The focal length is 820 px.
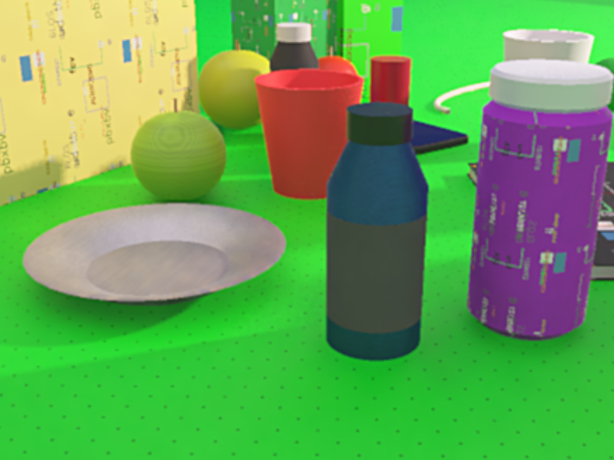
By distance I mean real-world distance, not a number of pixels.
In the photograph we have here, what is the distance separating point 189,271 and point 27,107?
21.4 centimetres

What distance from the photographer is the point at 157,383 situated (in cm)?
36.6

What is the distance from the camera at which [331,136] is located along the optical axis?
586 millimetres

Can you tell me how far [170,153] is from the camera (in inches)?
22.28

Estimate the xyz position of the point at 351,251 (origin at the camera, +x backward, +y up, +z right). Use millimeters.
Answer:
(-368, -10, 20)

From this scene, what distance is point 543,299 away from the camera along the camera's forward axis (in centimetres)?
38.7

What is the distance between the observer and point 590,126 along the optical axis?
360 millimetres

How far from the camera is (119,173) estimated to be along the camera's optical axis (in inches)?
26.37

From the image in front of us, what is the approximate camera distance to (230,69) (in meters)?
0.766

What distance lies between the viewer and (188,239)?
1.702 feet

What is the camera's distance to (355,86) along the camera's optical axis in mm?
581

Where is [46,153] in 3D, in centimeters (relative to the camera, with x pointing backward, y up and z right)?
(-61.8, 5.7, -19.5)

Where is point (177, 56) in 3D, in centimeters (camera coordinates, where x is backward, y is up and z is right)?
(-71.6, 15.0, -11.3)
